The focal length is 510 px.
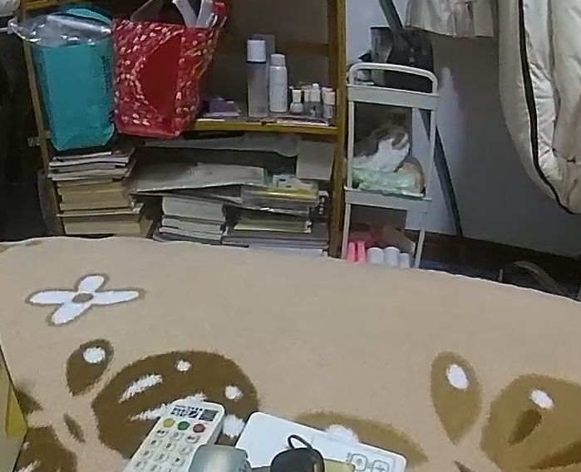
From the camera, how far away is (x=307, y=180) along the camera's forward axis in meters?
1.237

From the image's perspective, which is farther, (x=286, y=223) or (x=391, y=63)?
(x=286, y=223)

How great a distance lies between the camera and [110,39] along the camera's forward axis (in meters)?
0.977

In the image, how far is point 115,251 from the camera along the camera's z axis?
1.827ft

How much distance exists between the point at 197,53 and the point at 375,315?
2.393 feet

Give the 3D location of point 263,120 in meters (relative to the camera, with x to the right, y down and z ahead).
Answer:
(-0.050, -0.258, 1.126)

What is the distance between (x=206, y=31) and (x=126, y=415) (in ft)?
2.778

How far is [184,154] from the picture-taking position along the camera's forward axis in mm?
1203

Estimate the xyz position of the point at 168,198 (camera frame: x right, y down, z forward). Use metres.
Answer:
(-0.281, -0.092, 1.184)

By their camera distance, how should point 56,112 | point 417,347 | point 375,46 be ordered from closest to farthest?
1. point 417,347
2. point 56,112
3. point 375,46

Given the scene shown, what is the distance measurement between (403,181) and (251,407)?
0.884 m

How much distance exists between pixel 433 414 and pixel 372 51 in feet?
3.158

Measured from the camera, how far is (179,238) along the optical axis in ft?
4.019

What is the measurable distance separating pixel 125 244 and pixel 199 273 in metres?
0.123

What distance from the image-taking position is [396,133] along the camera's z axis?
1.183 metres

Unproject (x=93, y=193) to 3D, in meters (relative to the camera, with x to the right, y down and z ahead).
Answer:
(-0.449, -0.112, 1.136)

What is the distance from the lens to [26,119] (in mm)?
1152

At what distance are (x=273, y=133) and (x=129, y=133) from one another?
12.73 inches

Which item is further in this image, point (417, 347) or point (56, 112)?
point (56, 112)

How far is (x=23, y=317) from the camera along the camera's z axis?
0.420 metres

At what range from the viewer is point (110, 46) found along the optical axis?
0.980m

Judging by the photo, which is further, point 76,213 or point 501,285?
point 76,213

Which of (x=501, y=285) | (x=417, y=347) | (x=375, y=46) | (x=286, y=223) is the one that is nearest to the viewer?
(x=417, y=347)
